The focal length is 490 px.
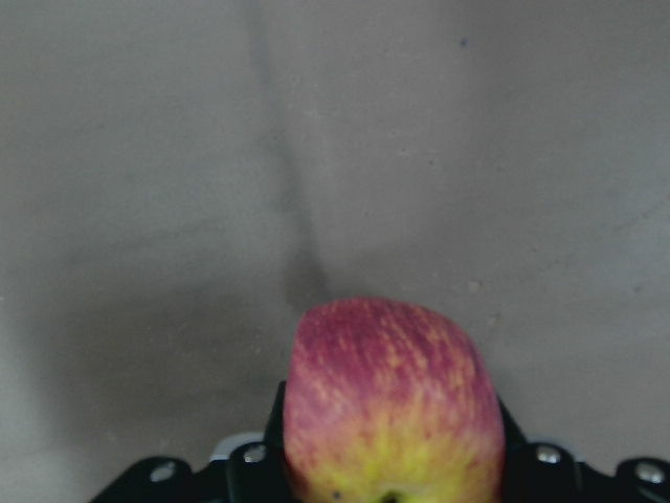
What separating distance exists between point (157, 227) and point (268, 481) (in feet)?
0.350

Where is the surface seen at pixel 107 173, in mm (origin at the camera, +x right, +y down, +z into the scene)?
(-83, -27, 171)

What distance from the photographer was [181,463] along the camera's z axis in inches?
4.13

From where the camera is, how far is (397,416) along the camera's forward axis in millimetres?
106

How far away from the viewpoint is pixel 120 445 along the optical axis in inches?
7.54

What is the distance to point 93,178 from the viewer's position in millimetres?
171

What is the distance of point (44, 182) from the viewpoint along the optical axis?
0.171 m

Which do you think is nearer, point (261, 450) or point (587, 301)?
point (261, 450)

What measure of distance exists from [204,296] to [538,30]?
0.149 meters

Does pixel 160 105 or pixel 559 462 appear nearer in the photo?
pixel 559 462

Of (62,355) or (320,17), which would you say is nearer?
(320,17)

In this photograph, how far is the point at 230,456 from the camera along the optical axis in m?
0.107

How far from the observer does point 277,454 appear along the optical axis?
10.8cm

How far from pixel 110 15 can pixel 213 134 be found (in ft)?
0.163

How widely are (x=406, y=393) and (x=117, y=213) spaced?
0.123 metres

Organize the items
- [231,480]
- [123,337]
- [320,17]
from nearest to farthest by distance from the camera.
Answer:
[231,480], [320,17], [123,337]

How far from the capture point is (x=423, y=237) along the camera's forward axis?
0.583ft

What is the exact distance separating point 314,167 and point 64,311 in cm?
10.7

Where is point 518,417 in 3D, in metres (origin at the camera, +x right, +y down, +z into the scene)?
(0.069, 0.066, 0.193)

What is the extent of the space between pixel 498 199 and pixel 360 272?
5.6 cm

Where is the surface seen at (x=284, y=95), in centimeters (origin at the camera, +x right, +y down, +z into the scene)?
(-2.0, -5.3, 16.7)

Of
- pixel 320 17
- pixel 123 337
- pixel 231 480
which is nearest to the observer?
pixel 231 480

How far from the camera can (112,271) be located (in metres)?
0.178
